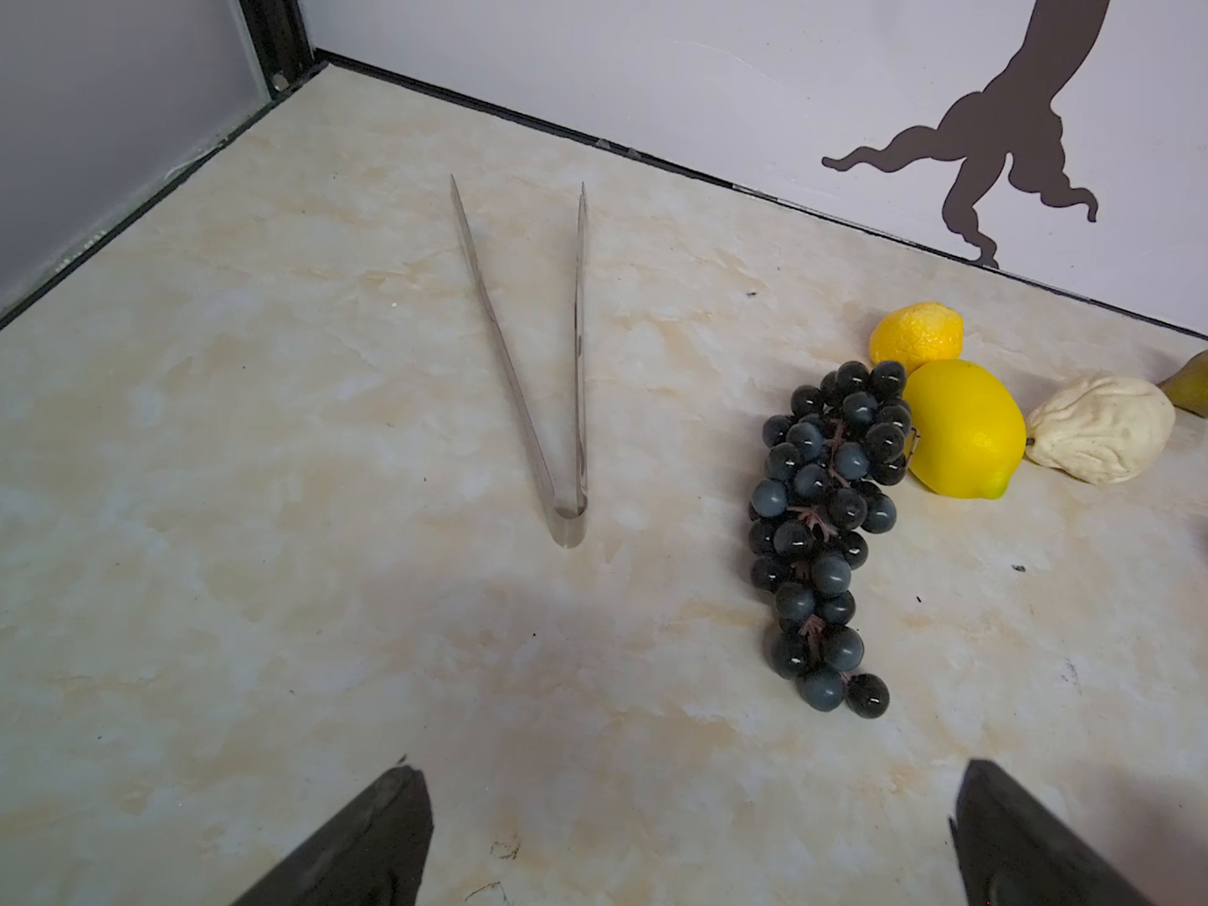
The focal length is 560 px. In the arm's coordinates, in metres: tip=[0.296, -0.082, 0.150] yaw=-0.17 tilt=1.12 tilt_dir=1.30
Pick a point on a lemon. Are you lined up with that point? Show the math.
Lemon: pixel (964, 409)
Going straight down, the gripper lands at: (602, 872)
Gap right in the picture ≈ 0.172 m
Gap up in the picture ≈ 0.191 m
Picture right, in the arm's axes = (cos(yaw), sin(yaw)) = (cos(-0.17), sin(-0.17)) = (0.986, -0.169)
Picture up, in the arm's axes = (-sin(yaw), cos(yaw)) = (0.169, 0.986)
Move = gap right · picture right + gap up · picture up = 0.172 · (0.986, -0.169) + 0.191 · (0.169, 0.986) = (0.202, 0.159) m
Target = tip + move = (0.296, -0.082) + (0.202, 0.159) = (0.498, 0.077) m
Length of the move = √(0.202² + 0.159²) = 0.257 m
Lined up (within 0.02 m)? 0.257 ≥ 0.02, so no
